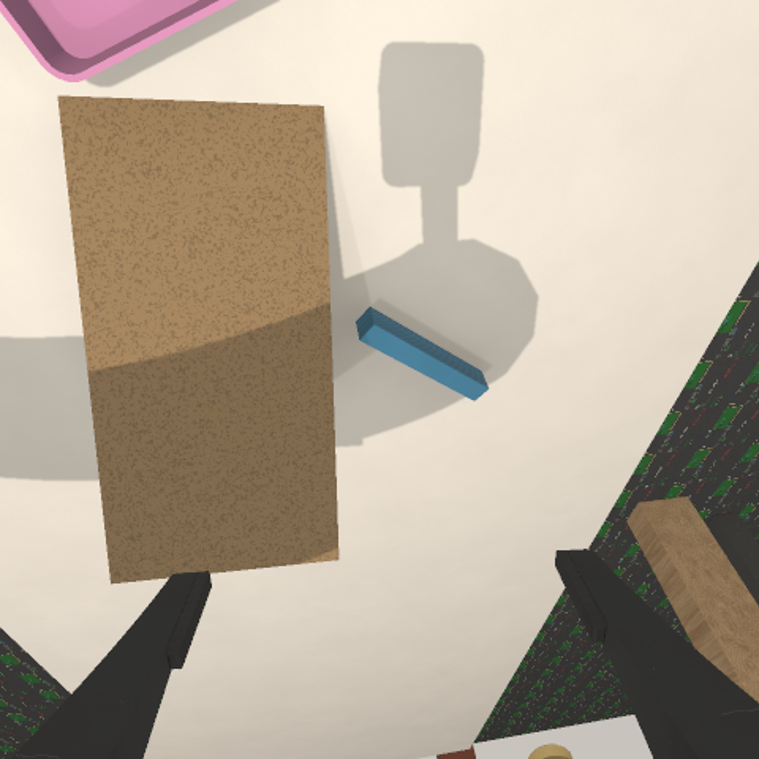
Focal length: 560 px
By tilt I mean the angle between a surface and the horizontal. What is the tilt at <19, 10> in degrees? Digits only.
89
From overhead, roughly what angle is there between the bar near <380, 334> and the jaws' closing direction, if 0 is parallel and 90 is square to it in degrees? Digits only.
42
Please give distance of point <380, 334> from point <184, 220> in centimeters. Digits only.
10.9
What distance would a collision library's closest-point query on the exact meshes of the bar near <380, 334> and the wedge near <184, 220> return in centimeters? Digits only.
1.8
